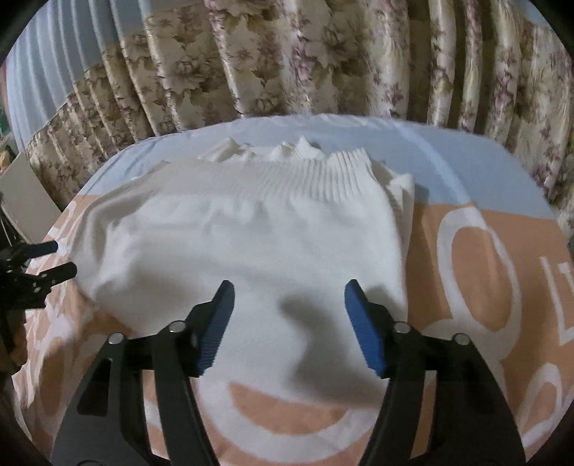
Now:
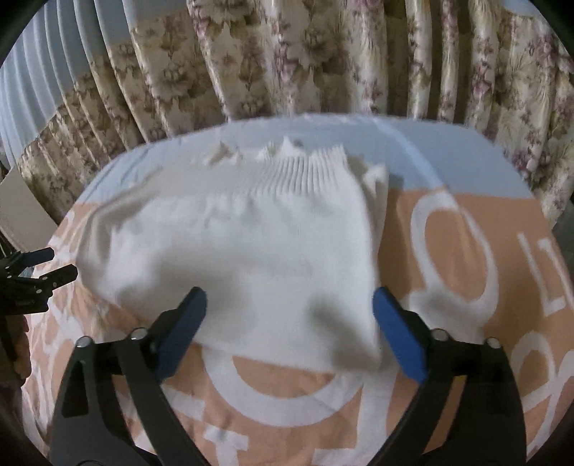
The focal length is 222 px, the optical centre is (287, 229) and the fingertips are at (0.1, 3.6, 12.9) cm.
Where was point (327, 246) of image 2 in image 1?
[346, 262]
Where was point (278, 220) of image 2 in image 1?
[291, 228]
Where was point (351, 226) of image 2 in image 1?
[374, 240]
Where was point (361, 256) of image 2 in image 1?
[385, 276]
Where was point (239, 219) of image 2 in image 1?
[245, 224]
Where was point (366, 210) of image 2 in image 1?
[392, 223]
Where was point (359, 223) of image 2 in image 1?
[384, 237]
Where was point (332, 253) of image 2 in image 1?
[352, 271]
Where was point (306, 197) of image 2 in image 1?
[324, 204]
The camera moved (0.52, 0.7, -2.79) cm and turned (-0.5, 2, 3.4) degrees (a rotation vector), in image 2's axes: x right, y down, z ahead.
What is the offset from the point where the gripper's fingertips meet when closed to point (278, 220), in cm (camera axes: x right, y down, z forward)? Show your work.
In image 1: (291, 228)
Lens distortion: small
Without the rotation = (291, 228) rotated by (0.5, -2, -3.4) degrees = (283, 226)
Disparity in y = 226 - 220 = 6 px, too small to triangulate
Estimated depth: about 21.8 cm
Right of the camera = (x - centre x) * depth / focal length = (278 - 287) * 21.8 / 222 = -0.9 cm
Down from the camera = (y - centre y) * depth / focal length = (220 - 229) * 21.8 / 222 = -0.9 cm
Offset = (right, down, depth) - fingertips = (-0.9, -0.9, 21.8) - (0.1, 3.6, 12.9) = (-1.0, -4.5, 8.9) cm
Between the fingers? no
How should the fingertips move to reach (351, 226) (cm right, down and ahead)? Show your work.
In image 1: (374, 240)
Lens distortion: too large to triangulate
Estimated depth: about 19.4 cm
Right of the camera = (x - centre x) * depth / focal length = (351 - 287) * 19.4 / 222 = 5.6 cm
Down from the camera = (y - centre y) * depth / focal length = (226 - 229) * 19.4 / 222 = -0.3 cm
Offset = (right, down, depth) - fingertips = (5.6, -0.3, 19.4) - (0.1, 3.6, 12.9) = (5.5, -3.9, 6.5) cm
Between the fingers? no
